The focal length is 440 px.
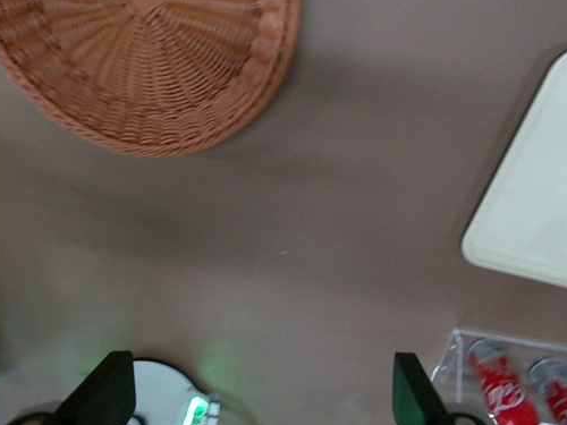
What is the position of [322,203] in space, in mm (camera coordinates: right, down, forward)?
(47, -11, 524)

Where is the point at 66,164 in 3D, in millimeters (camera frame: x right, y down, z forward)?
(-261, -57, 537)

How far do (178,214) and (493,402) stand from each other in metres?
0.456

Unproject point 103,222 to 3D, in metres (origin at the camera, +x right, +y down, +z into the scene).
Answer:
(-0.231, 0.013, 0.573)

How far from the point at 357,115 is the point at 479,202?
0.584 feet

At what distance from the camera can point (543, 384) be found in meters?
0.588

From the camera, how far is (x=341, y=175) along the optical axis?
0.504 metres

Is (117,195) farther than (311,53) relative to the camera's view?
Yes

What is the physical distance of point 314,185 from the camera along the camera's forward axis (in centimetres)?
51.4

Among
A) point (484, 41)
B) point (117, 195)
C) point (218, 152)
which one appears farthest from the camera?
point (117, 195)

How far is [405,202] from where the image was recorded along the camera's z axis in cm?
51.2

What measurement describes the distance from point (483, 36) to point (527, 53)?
4.8cm

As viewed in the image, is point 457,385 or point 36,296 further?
point 36,296

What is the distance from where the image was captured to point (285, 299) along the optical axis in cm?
60.4

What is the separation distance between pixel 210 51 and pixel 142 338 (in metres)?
0.443

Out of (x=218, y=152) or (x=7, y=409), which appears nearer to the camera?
(x=218, y=152)

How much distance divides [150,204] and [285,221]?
0.169 metres

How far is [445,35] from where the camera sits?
420mm

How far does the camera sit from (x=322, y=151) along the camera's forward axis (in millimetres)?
492

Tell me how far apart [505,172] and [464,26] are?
165 millimetres

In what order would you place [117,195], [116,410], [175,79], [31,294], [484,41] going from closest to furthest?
[116,410] < [484,41] < [175,79] < [117,195] < [31,294]

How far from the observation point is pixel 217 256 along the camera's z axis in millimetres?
580

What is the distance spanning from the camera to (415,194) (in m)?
0.506
